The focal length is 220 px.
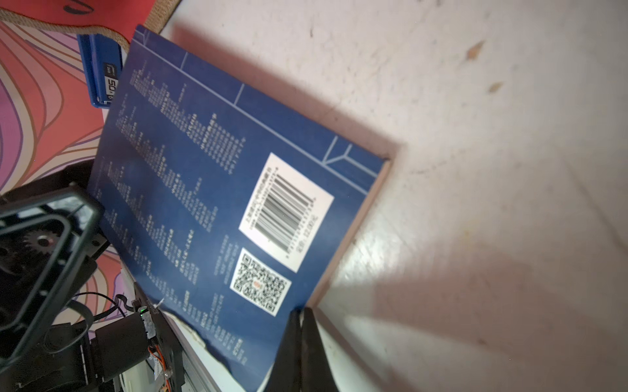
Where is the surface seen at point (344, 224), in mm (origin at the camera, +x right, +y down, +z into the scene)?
(15, 10, 78)

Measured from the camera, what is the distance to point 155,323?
12.14 inches

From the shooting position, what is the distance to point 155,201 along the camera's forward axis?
0.13 metres

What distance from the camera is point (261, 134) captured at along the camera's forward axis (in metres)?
0.09

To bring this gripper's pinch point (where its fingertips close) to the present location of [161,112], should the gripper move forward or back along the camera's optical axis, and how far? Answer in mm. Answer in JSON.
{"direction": "forward", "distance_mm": 33}

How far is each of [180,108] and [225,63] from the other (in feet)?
0.11

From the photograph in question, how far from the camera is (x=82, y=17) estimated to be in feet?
0.61

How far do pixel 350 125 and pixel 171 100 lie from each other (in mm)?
105

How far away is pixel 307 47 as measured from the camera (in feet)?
0.28

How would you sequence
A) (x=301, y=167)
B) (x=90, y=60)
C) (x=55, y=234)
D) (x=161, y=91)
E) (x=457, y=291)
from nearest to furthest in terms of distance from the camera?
1. (x=457, y=291)
2. (x=301, y=167)
3. (x=55, y=234)
4. (x=161, y=91)
5. (x=90, y=60)

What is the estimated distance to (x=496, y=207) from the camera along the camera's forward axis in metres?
0.05

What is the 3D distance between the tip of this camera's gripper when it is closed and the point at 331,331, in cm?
1.3

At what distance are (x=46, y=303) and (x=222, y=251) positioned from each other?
93 millimetres

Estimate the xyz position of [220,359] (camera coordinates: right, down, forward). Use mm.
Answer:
(-47, 87, 125)

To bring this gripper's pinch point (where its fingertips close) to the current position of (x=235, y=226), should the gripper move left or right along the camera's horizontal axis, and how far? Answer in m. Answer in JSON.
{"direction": "left", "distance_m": 0.032}

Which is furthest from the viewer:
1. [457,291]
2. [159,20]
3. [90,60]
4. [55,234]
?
[90,60]

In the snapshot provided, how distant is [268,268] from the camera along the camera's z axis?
0.316ft

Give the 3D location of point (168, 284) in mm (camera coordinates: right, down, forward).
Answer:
(-82, 50, 134)

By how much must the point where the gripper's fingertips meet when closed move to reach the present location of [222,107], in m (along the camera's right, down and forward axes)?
(-0.038, -0.089, 0.007)

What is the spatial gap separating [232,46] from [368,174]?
0.10 metres

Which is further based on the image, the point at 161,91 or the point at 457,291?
the point at 161,91

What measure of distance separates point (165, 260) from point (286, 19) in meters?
0.14

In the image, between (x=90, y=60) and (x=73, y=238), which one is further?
(x=90, y=60)

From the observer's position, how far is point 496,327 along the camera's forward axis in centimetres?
5.7

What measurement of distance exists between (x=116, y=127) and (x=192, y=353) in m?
0.22

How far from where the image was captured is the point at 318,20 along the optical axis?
0.08 meters

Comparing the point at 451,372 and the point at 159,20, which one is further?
the point at 159,20
